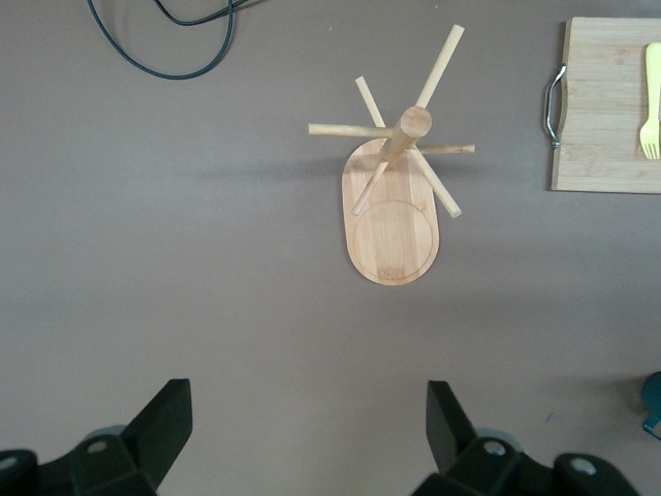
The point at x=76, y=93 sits five hundred ninety-four millimetres from the camera.
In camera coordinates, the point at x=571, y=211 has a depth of five hundred ninety-eight millimetres.
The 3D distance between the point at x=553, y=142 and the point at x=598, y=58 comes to one hundred twenty-five millimetres.
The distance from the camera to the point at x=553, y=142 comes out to five hundred eighty millimetres.
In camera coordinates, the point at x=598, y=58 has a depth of five hundred fifty-eight millimetres.
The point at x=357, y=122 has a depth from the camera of five hundred ninety-two millimetres.
